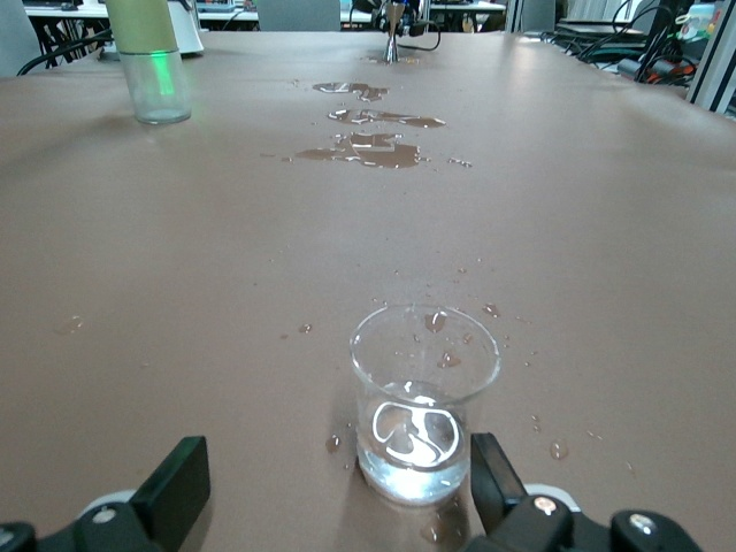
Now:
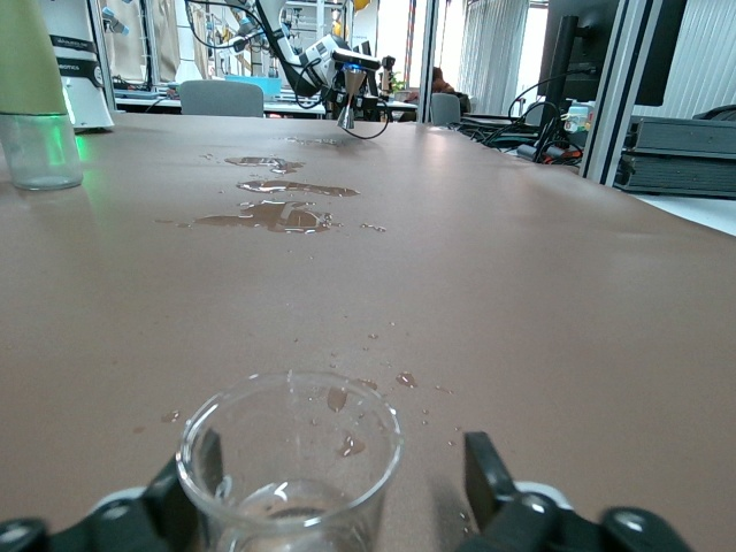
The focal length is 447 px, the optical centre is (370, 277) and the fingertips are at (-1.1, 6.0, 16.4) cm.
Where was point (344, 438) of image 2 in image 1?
[442, 354]
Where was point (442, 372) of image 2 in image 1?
[522, 305]
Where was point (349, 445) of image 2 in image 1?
[445, 360]
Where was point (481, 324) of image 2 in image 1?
[561, 264]
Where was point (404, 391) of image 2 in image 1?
[488, 319]
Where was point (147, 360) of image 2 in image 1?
[279, 283]
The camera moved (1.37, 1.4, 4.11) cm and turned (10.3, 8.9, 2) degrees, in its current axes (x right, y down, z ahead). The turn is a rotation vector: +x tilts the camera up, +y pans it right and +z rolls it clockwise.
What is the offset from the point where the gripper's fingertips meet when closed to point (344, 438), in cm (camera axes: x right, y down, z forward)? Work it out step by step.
In image 1: (442, 354)
Lens distortion: small
Corrected for the turn = (442, 354) rotated by (-10.3, -8.9, -2) degrees = (378, 437)
Shift in x = 378 - 344 = 34 px
Pixels from centre = 378 - 370 = 8 px
Depth = (focal length * move right - pixels from centre * move ahead) / shift = (447 * 1.37 - 8 * 4.11) / 34 = (612.39 - 32.88) / 34 = 579.51 / 34 = 17.0 cm
Right of the camera = (x - centre x) * depth / focal length = (344 - 370) * 17.0 / 447 = -1.0 cm
Down from the camera = (y - centre y) * depth / focal length = (438 - 277) * 17.0 / 447 = 6.1 cm
Offset = (right, down, depth) - fingertips = (-1.0, 6.1, 17.0) - (-1.1, 6.0, 16.4) = (0.1, 0.1, 0.6) cm
If I closed now, would that point be between the fingertips? maybe
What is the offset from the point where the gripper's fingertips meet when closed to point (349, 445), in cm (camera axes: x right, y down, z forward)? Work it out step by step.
In image 1: (445, 360)
Lens distortion: small
Corrected for the turn = (445, 360) rotated by (-10.3, -8.9, -2) degrees = (381, 444)
Shift in x = 381 - 349 = 32 px
Pixels from centre = 381 - 370 = 11 px
Depth = (focal length * move right - pixels from centre * move ahead) / shift = (447 * 1.37 - 11 * 4.11) / 32 = (612.39 - 45.21) / 32 = 567.18 / 32 = 17.7 cm
Right of the camera = (x - centre x) * depth / focal length = (349 - 370) * 17.7 / 447 = -0.8 cm
Down from the camera = (y - centre y) * depth / focal length = (445 - 277) * 17.7 / 447 = 6.7 cm
Offset = (right, down, depth) - fingertips = (-0.8, 6.7, 17.7) - (-1.1, 6.0, 16.4) = (0.3, 0.7, 1.3) cm
If I closed now, would that point be between the fingertips? maybe
